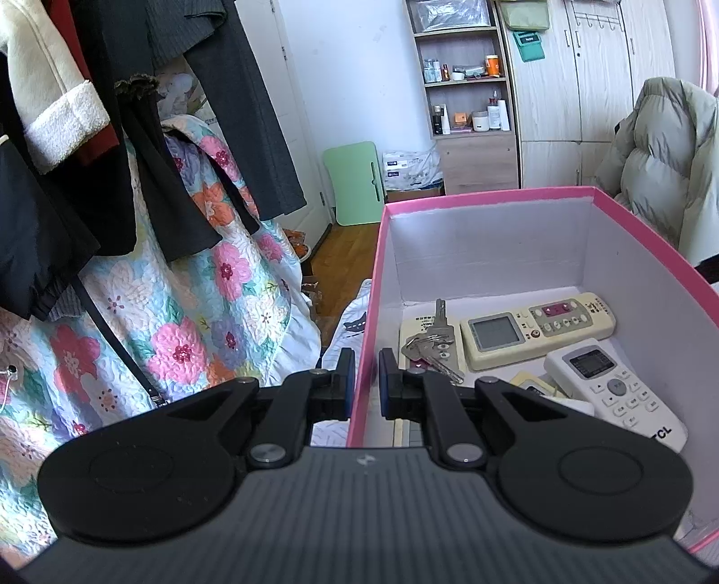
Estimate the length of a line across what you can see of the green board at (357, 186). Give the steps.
Real size ~ 57.7 cm
Endpoints: (348, 145), (365, 223)
Size in pixels = sqrt((365 - 348)**2 + (223 - 145)**2) = 80 px
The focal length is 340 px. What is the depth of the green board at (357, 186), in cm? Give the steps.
Depth = focal length * real size / size in pixels = 340 * 57.7 / 80 = 245.2 cm
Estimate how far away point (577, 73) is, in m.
1.262
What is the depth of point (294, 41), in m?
1.824
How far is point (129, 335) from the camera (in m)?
0.560
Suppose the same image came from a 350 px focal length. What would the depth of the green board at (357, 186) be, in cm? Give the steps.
Depth = focal length * real size / size in pixels = 350 * 57.7 / 80 = 252.4 cm
